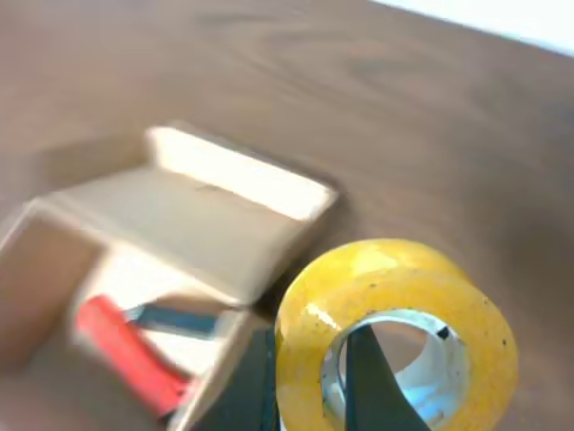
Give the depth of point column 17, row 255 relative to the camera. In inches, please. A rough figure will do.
12 in

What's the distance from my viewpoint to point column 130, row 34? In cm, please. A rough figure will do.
49 cm

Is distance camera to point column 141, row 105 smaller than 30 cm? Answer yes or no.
no

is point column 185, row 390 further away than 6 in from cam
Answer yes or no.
yes

